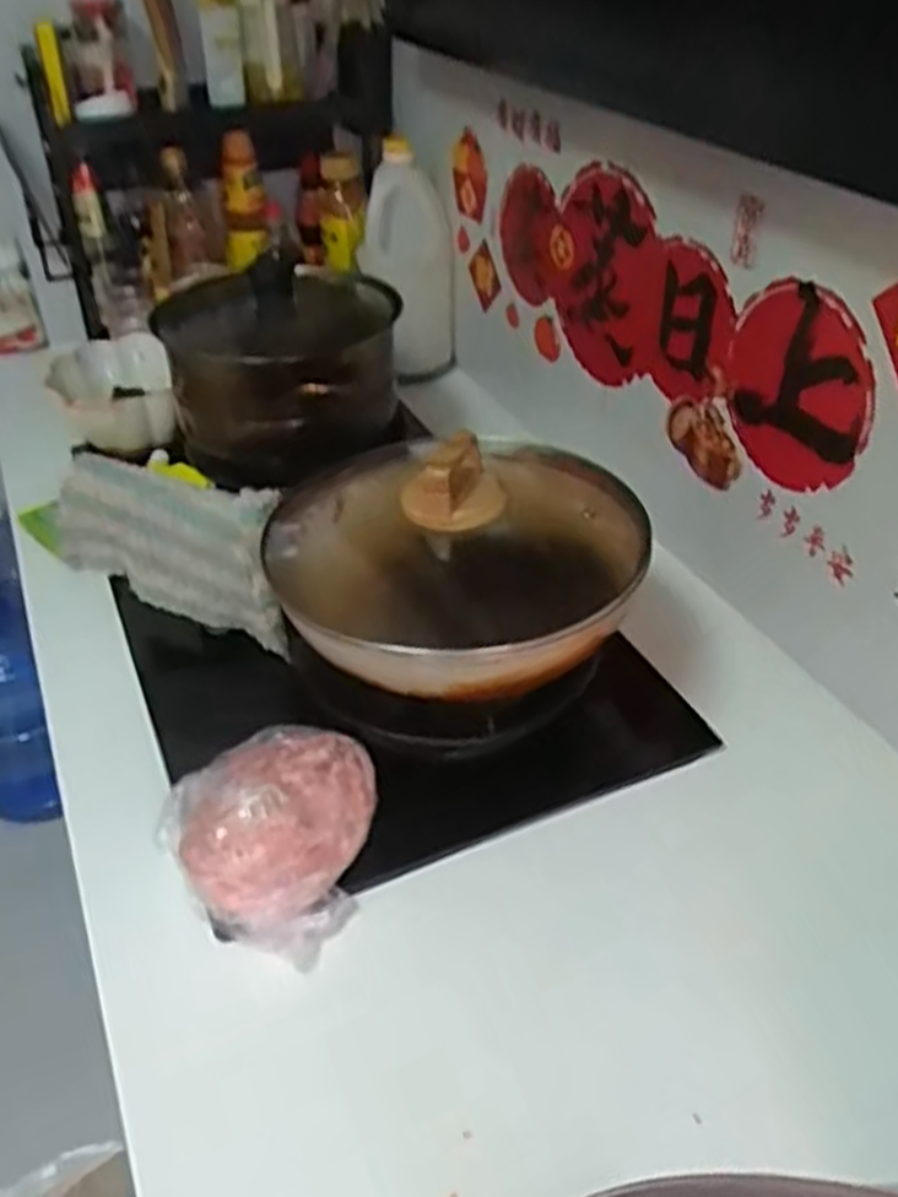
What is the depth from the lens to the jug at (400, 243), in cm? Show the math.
Edge pixels: (399, 135), (407, 381)
Physical size across the line of sight ≈ 32.5 cm
Size in the image = √((407 − 399)² + (381 − 135)²) = 246 px
Focal length ≈ 960 px
Depth = focal length × physical size / size in the image = 960 × 32.5 / 246 = 126.8 cm
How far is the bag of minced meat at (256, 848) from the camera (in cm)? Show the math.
Edge pixels: (298, 725), (298, 971)
Physical size across the line of sight ≈ 16.3 cm
Size in the image = 971 − 725 = 246 px
Depth = focal length × physical size / size in the image = 960 × 16.3 / 246 = 63.6 cm
